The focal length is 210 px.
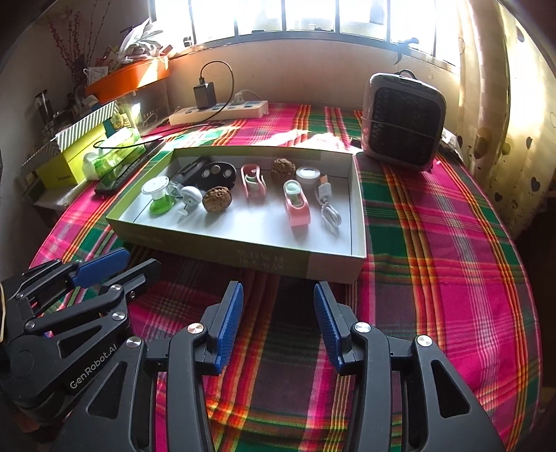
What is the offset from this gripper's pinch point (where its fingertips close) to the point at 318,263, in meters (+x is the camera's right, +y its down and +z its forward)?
(0.027, -0.016, 0.012)

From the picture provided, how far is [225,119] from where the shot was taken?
43.2 cm

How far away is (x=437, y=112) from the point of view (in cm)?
18.2

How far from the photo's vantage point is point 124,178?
279 millimetres

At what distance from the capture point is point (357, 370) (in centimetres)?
6.4

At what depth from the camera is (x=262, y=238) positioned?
0.625 ft

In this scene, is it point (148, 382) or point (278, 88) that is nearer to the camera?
point (148, 382)

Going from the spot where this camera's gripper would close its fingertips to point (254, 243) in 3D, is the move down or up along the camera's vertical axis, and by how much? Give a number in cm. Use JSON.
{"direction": "up", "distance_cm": 3.0}

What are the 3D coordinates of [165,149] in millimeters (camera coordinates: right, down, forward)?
(-213, -162, 350)

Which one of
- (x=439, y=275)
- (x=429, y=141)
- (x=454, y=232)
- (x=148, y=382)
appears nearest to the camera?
(x=148, y=382)

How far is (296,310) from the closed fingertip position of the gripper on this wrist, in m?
0.029

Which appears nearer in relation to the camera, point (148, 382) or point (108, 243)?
point (148, 382)

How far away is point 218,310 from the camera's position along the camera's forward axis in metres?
0.090

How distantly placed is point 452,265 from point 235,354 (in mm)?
210

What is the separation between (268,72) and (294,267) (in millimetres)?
567

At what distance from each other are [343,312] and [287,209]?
122 millimetres

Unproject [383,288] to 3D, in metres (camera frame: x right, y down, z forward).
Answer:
(0.085, 0.044, 0.152)

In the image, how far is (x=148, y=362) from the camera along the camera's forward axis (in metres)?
0.060

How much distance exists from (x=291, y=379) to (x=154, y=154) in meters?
0.405

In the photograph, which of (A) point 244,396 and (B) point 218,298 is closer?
(A) point 244,396

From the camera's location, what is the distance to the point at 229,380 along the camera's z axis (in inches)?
4.45

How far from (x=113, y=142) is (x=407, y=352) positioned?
519 mm

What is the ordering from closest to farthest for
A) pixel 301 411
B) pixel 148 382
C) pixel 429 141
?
pixel 148 382 < pixel 301 411 < pixel 429 141

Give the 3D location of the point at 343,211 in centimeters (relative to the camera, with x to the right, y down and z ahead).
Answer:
(6.7, -2.1, 20.7)

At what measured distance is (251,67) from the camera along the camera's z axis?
466 mm

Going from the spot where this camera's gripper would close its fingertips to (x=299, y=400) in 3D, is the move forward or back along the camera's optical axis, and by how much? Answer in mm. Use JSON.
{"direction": "back", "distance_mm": 26}

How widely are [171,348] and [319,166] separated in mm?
234
